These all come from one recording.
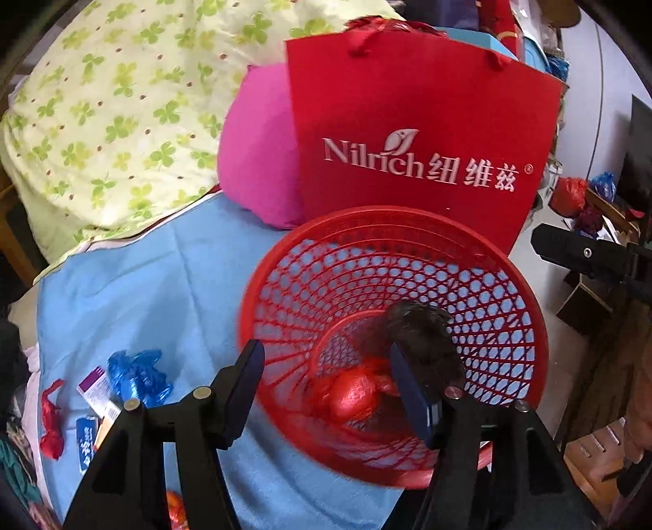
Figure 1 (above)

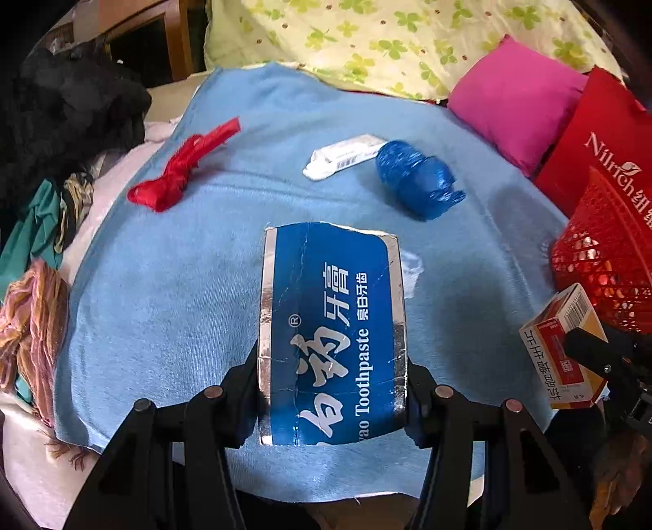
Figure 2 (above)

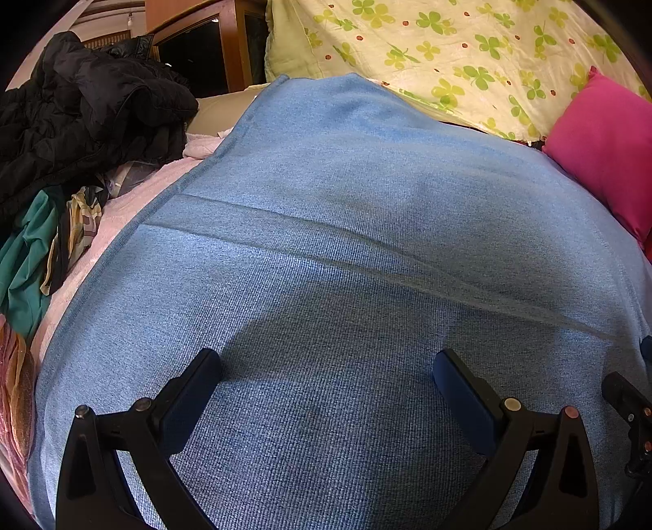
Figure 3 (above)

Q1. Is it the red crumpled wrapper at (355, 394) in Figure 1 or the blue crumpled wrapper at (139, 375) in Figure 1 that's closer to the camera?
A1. the red crumpled wrapper

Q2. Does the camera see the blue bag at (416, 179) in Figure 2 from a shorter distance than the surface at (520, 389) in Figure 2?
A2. no

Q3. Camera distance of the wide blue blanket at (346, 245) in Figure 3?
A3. 15.4 centimeters

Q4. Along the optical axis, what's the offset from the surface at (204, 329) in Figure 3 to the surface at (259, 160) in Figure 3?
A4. 15.0 centimeters

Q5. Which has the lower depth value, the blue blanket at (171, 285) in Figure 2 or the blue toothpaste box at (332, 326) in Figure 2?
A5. the blue toothpaste box

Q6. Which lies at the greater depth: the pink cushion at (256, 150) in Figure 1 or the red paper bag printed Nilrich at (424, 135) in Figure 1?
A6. the pink cushion

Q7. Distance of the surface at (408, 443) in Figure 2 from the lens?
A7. 14.1 centimeters

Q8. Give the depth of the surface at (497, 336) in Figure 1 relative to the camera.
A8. 19.3 centimeters

